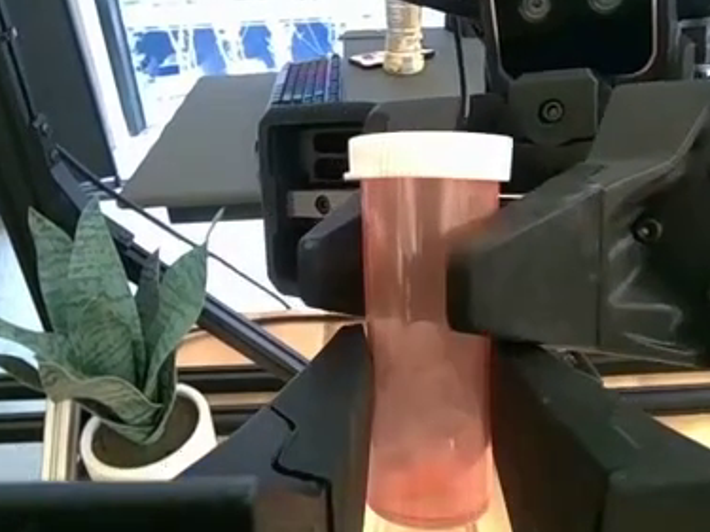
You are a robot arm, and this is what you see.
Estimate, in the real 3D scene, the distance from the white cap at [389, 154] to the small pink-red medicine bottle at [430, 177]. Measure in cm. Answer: My estimate is 0.7 centimeters.
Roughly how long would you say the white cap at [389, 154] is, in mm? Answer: 26 millimeters or so.
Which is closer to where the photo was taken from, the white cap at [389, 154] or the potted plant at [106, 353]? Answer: The white cap is nearer.
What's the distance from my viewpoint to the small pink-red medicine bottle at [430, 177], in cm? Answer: It's about 9.4 centimeters away.
